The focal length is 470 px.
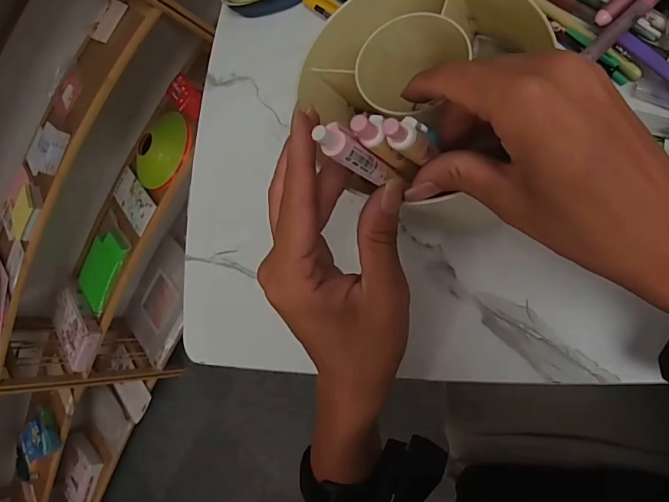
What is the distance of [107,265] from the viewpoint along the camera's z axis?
3.460 ft

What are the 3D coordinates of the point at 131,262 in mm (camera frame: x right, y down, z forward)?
(-467, 18, 1010)

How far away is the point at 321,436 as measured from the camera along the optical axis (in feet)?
0.878

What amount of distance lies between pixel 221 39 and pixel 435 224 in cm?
31.8

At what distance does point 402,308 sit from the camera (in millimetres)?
224

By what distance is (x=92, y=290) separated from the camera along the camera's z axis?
3.554 feet

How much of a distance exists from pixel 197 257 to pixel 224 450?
114.7 centimetres

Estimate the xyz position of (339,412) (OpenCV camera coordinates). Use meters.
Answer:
(0.001, 0.086, 0.244)

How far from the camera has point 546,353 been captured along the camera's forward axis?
0.891ft

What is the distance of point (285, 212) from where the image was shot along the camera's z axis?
205 mm

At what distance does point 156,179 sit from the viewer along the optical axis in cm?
100.4

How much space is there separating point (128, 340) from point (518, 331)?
4.672 feet

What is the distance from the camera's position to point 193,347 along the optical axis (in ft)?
1.385

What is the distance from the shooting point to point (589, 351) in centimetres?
25.8

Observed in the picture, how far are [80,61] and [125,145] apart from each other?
0.299m

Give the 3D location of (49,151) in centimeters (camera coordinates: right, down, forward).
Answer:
(-52.5, -18.8, 73.2)
